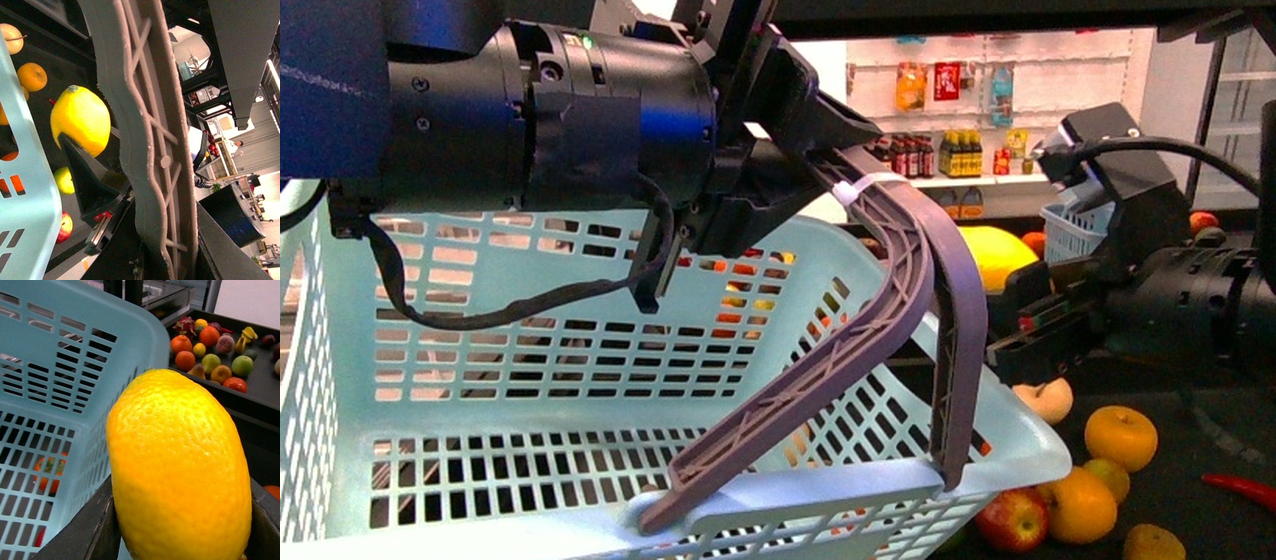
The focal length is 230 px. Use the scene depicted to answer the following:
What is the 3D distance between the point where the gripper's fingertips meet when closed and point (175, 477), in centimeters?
3.6

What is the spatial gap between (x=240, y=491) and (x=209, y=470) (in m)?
0.012

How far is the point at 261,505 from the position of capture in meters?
0.068

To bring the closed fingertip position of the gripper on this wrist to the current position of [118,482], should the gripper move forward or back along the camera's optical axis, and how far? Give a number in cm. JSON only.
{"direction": "back", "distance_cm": 2.8}

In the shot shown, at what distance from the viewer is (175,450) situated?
67mm

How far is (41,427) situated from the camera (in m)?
0.455

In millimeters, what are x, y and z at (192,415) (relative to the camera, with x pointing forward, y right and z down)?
(71, 16, -2)

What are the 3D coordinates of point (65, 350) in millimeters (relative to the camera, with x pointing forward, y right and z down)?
(256, -79, -75)

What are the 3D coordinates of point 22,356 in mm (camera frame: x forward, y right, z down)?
(265, -129, -70)

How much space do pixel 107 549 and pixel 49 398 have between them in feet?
0.912

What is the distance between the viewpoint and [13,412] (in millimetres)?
325

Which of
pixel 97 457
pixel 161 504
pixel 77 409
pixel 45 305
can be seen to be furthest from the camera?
pixel 77 409

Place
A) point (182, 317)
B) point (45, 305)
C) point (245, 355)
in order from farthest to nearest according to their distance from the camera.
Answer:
point (182, 317), point (245, 355), point (45, 305)

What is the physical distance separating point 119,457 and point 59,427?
0.287 meters

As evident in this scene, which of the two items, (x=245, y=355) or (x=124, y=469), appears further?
(x=245, y=355)

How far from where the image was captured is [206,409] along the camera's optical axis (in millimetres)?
74

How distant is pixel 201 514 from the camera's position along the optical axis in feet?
0.203

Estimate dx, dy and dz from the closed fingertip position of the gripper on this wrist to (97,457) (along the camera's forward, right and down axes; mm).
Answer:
(161, -63, 18)

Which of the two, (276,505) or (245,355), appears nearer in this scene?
(276,505)

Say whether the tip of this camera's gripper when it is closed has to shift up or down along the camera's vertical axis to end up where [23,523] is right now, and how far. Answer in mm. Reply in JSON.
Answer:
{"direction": "down", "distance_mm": 100}

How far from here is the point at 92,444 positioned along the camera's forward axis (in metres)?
0.304

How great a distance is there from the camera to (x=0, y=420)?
1.067ft

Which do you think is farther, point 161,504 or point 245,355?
point 245,355

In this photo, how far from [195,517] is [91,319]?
219mm

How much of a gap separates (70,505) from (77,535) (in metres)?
0.263

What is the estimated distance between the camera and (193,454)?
6.6cm

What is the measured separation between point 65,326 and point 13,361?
9.6cm
